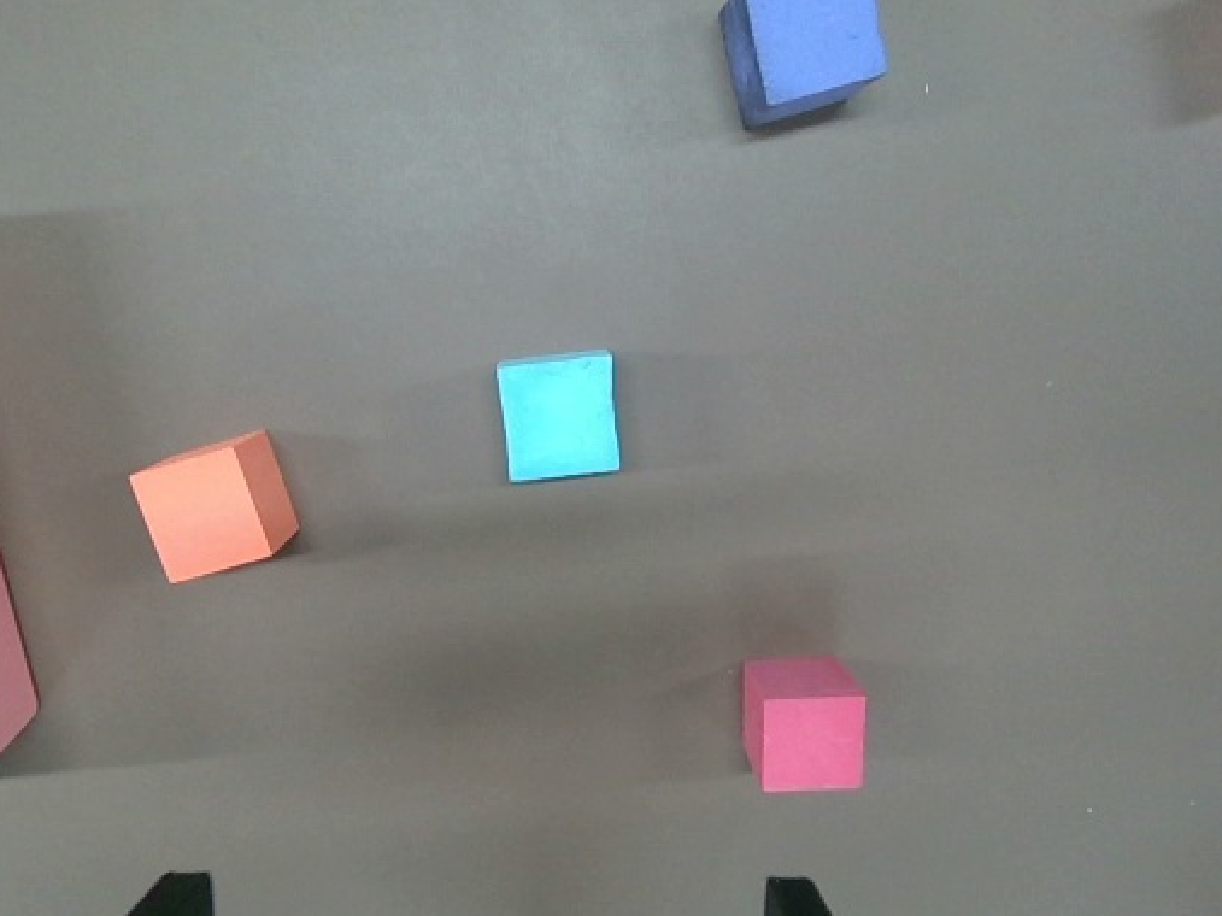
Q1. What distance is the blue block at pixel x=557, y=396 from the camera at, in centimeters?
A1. The blue block at pixel x=557, y=396 sits about 47.8cm away.

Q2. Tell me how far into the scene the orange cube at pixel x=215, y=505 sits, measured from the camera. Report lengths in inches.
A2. Approximately 19.4in.

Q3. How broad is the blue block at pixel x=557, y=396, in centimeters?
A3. I'd estimate 5.6cm.

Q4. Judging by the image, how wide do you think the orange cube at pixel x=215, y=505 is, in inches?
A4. Just about 3.0in.

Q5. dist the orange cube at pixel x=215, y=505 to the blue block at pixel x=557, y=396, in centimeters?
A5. Around 18.9cm.

